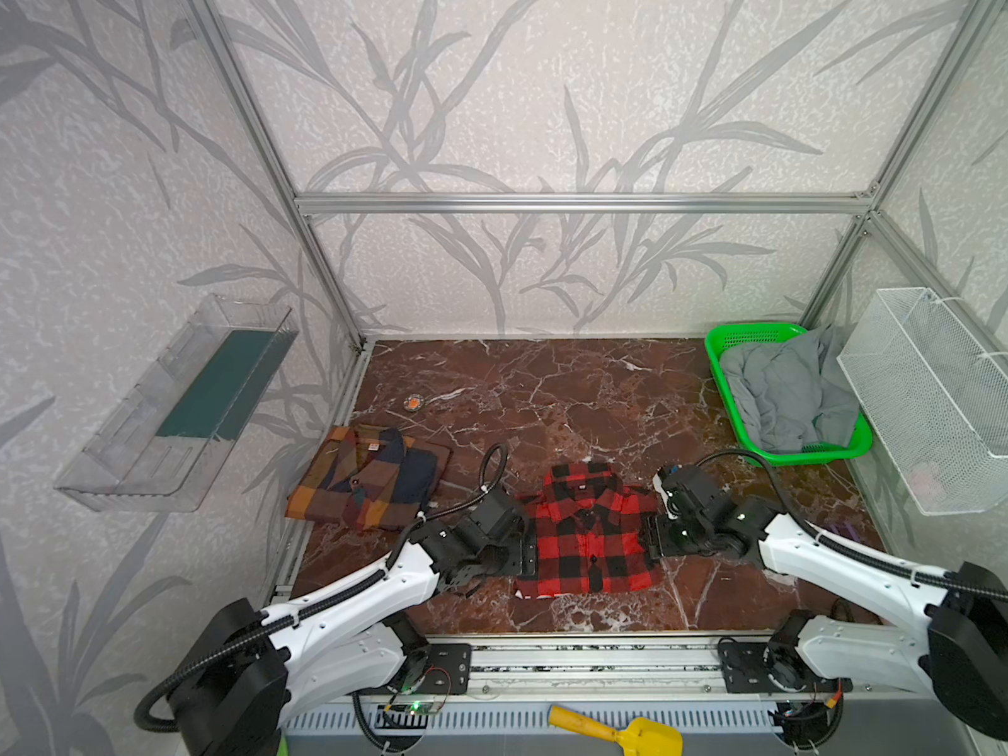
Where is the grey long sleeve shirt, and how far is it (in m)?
(794, 393), 1.097 m
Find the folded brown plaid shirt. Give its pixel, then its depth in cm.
(356, 450), 96.9 cm
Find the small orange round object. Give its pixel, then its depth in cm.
(412, 402), 110.2 cm
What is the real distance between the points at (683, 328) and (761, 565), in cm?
79.3
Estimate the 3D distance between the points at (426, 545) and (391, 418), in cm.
57.2
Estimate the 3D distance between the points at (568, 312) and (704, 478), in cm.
67.9
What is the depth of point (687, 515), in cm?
68.8
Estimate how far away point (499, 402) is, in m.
1.115
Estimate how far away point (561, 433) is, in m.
1.060
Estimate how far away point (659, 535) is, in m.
0.749
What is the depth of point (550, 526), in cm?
87.8
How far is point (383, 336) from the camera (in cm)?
128.7
